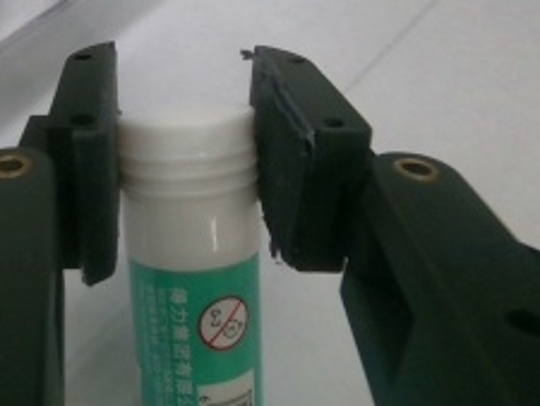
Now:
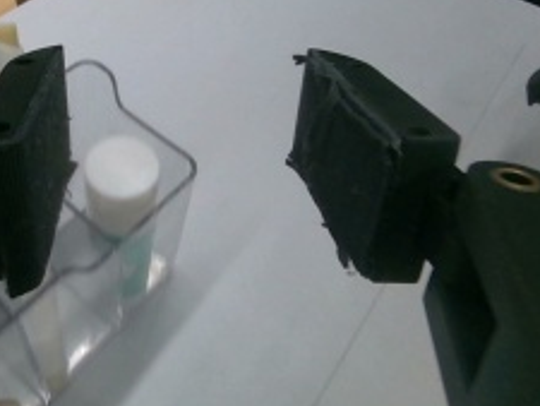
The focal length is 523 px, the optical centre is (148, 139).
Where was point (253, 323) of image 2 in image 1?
[249, 18]
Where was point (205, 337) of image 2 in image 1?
[182, 26]
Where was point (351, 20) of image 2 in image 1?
out of view
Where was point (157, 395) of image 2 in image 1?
hidden
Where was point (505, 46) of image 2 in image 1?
out of view
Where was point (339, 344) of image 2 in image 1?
[359, 56]
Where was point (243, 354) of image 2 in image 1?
[230, 51]
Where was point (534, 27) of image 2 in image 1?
out of view
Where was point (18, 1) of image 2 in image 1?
out of view
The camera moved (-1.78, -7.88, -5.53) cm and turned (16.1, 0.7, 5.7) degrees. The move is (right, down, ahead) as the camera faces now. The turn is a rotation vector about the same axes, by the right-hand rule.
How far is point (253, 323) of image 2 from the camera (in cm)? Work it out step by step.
Match in image 1: (249, 18)
Lens distortion: small
With the camera's turn undone = (249, 18) rotated by (-16.1, -0.7, -5.7) degrees = (235, 158)
Disparity in y = 158 − 323 = -165 px
Pixels from centre = 158 − 139 = 19 px
Depth = (focal length × move down − pixels from centre × move ahead) ÷ disparity = (523 × (-7.88) − 19 × (-5.53)) ÷ (-165) = (-4121.24 − (-105.07)) ÷ (-165) = -4016.17 ÷ (-165) = 24.3 cm
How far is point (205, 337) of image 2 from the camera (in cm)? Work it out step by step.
Match in image 1: (182, 26)
Lens distortion: small
With the camera's turn undone = (182, 26) rotated by (-16.1, -0.7, -5.7) degrees = (171, 172)
Disparity in y = 172 − 337 = -165 px
Pixels from centre = 172 − 139 = 33 px
Depth = (focal length × move down − pixels from centre × move ahead) ÷ disparity = (523 × (-7.88) − 33 × (-5.53)) ÷ (-165) = (-4121.24 − (-182.49)) ÷ (-165) = -3938.75 ÷ (-165) = 23.9 cm
